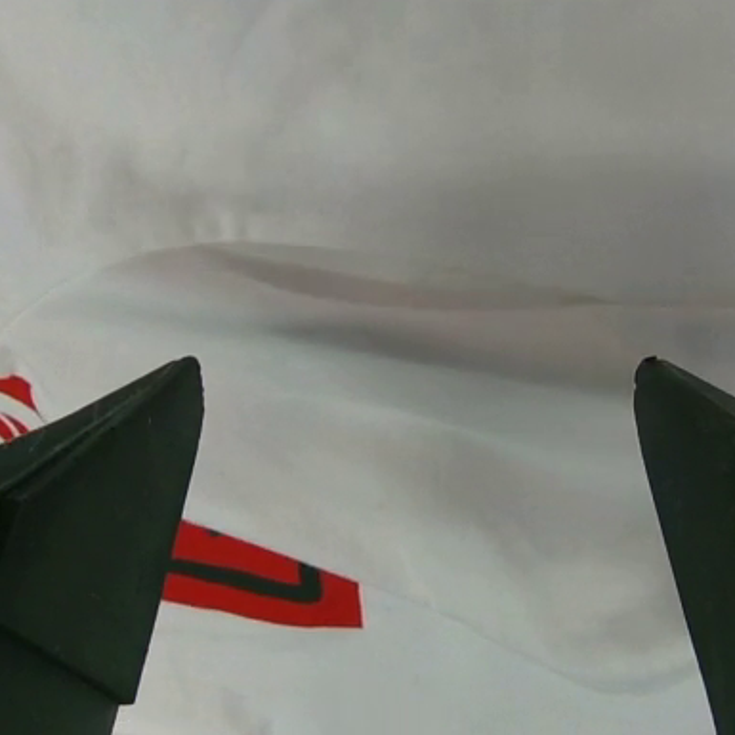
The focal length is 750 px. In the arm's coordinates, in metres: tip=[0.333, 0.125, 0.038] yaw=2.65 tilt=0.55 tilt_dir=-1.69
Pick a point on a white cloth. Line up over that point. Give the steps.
White cloth: pixel (161, 90)
Spot straight below the gripper: (450, 311)
Error right in the image ~ -0.069 m
Error up in the image ~ 0.050 m
Image right, in the arm's axes = (cos(yaw), sin(yaw)) = (cos(2.65), sin(2.65)) = (-0.882, 0.472)
Image up, in the arm's axes = (-sin(yaw), cos(yaw)) = (-0.472, -0.882)
Move = error right * image right + error up * image up = -0.069 * (-0.882, 0.472) + 0.050 * (-0.472, -0.882) = (0.037, -0.077) m
New position = tip + move = (0.333, 0.125) + (0.037, -0.077) = (0.370, 0.048) m
Length of the move = sqrt(0.037**2 + (-0.077)**2) = 0.085 m
Lined up already (within 0.02 m)? 0.085 >= 0.02, so no
